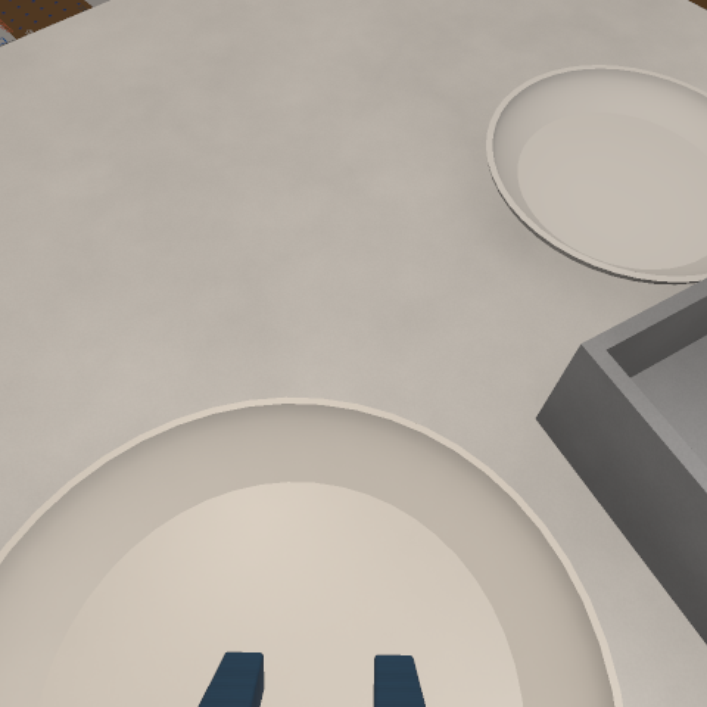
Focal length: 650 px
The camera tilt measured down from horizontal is 59 deg.
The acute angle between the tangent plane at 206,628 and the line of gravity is 90 deg.
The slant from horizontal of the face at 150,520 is 33 deg.
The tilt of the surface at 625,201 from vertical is 90 deg.
